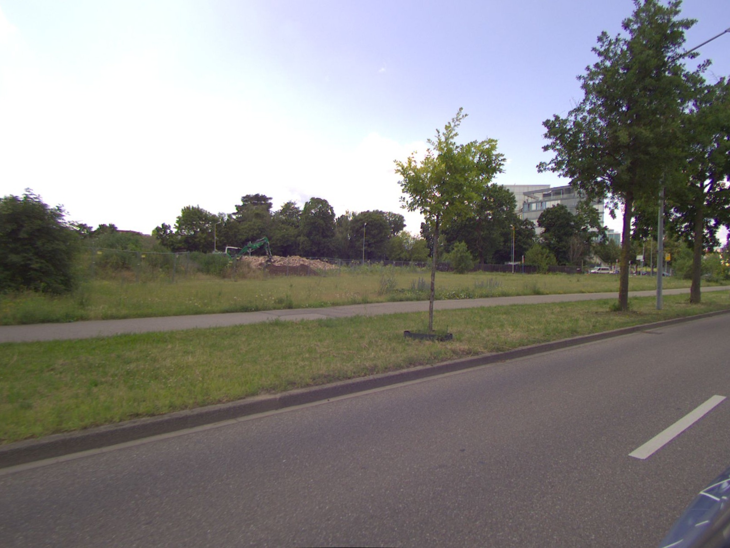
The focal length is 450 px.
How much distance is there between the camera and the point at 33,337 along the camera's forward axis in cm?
831

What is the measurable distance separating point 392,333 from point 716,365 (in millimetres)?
5479

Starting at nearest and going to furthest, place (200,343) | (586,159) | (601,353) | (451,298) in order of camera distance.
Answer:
(200,343) < (601,353) < (586,159) < (451,298)

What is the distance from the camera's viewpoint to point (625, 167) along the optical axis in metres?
13.6

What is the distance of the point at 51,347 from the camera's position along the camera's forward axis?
721 centimetres

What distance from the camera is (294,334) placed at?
9.18 m

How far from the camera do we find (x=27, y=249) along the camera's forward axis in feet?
44.8

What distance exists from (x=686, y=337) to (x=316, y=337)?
8963 mm

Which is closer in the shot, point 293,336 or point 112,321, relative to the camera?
point 293,336

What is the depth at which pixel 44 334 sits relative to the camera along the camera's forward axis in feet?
28.1

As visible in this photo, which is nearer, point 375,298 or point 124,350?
point 124,350

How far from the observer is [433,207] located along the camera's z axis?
8746mm

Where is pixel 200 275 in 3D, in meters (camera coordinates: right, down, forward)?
(-13.22, 0.07, 36.10)

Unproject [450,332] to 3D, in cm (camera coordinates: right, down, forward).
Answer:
(184, 121, 985)

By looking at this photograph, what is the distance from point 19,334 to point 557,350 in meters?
10.3

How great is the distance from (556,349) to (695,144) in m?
10.1

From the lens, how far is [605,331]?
10996 millimetres

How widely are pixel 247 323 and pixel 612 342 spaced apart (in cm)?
810

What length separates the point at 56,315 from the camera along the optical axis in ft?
33.7

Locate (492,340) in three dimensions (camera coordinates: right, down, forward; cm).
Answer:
(240, 121, 860)

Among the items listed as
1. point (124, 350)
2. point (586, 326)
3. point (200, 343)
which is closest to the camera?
point (124, 350)

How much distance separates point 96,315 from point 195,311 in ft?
8.10

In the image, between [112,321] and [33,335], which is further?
[112,321]
